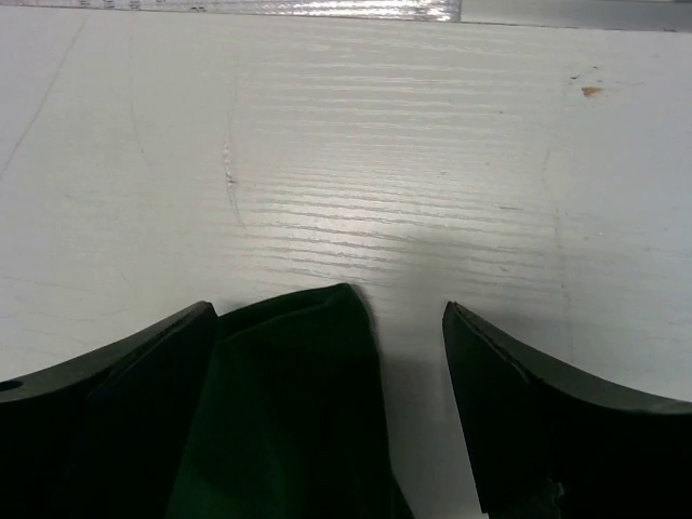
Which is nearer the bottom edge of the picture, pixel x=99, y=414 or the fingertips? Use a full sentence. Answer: Pixel x=99, y=414 is nearer the bottom of the picture than the fingertips.
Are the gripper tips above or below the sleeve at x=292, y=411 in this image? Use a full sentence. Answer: In the image, the gripper tips are above the sleeve at x=292, y=411.
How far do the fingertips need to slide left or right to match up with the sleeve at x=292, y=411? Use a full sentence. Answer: The side-to-side move that centers the gripper on the sleeve at x=292, y=411 is 1.2 centimeters to the left.
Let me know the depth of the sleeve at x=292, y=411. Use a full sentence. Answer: From the viewpoint of this photo, the sleeve at x=292, y=411 is 14.6 centimeters away.
